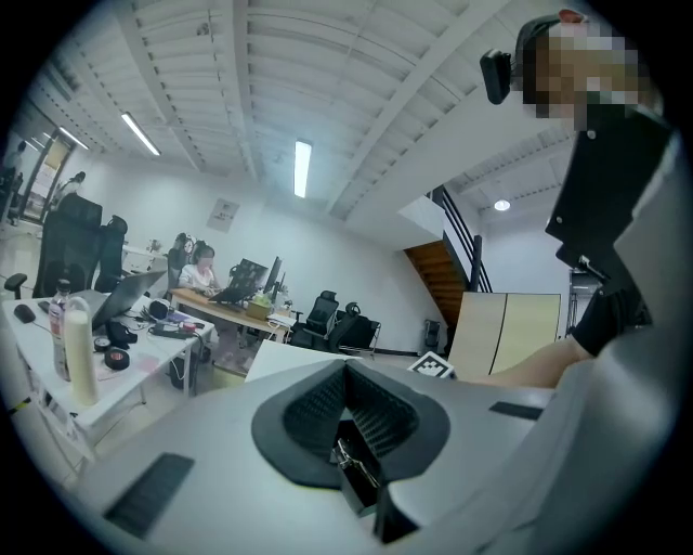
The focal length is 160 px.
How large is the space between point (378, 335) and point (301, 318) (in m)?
1.928

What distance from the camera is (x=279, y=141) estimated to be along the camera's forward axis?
2110mm

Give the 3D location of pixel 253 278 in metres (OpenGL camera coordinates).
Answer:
(-0.887, -0.005, -1.377)

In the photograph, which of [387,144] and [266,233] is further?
[266,233]

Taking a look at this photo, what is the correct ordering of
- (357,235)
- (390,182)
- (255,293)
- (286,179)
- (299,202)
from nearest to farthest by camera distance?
(255,293) → (390,182) → (286,179) → (299,202) → (357,235)

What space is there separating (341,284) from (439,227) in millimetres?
2558

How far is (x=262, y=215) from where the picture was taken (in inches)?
128.10

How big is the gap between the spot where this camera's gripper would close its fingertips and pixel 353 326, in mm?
3601

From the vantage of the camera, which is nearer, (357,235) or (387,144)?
(387,144)

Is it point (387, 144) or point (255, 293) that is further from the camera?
point (387, 144)

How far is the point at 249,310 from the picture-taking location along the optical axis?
49.14 inches

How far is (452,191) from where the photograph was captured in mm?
5345

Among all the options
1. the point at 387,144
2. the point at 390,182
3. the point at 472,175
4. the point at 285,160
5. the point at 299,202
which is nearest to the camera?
the point at 387,144

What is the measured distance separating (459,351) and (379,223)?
3.337m

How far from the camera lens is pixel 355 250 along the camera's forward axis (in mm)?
4189

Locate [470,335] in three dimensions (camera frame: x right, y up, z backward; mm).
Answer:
(2600, -1256, -2957)

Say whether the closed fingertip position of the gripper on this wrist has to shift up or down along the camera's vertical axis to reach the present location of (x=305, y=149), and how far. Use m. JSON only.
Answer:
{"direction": "up", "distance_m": 1.634}

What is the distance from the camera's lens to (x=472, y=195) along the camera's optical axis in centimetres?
573.3

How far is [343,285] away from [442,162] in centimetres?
318.1

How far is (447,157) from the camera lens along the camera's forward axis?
139.3cm

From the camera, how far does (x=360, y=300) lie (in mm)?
4159

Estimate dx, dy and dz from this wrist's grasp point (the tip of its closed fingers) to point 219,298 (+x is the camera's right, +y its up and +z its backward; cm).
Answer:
(-116.8, -13.4, -110.6)

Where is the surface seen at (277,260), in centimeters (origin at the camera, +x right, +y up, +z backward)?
(-75.8, 17.7, -162.0)

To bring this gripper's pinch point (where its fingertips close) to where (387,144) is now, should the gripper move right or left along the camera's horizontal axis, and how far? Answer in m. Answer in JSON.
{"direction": "right", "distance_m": 0.499}

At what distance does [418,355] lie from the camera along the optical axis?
190.54 inches

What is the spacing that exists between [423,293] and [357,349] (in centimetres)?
290.0

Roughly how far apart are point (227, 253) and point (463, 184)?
831.2 cm
